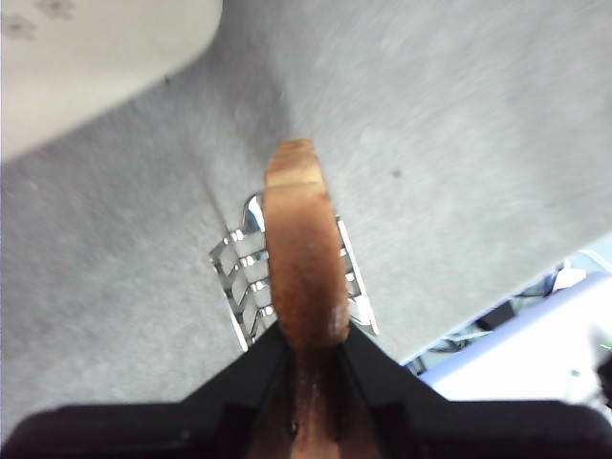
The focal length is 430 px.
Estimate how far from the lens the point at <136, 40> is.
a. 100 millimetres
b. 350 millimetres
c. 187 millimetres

c

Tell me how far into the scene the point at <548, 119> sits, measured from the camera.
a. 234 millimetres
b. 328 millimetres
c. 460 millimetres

b

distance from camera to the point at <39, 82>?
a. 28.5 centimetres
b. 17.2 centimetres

b

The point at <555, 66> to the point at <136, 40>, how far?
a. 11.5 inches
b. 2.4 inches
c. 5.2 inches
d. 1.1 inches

a

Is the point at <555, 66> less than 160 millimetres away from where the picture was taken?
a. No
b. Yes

a

